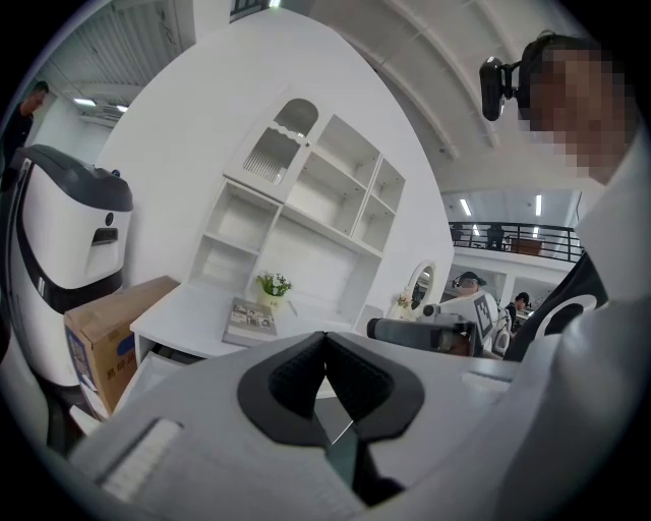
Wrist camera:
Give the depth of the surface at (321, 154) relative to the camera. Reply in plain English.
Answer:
The surface at (321, 154) sits about 38.1 inches away.
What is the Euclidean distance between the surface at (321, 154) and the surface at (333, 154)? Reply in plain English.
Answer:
They're about 3.7 inches apart.
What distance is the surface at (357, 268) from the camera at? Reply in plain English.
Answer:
Roughly 45.6 inches from the viewpoint.
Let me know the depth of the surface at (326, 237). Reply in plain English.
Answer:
It's 42.3 inches away.
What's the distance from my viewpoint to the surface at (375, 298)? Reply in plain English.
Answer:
54.2 inches or so.
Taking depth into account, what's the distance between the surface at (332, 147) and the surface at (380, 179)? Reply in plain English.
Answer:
Best guess: 18.6 inches.
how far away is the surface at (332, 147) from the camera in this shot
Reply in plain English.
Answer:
Depth: 38.9 inches.
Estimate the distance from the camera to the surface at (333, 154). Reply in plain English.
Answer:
39.6 inches, roughly.
